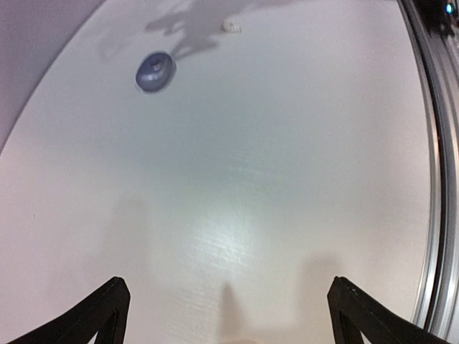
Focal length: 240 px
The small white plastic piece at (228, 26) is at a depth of 0.347 m.
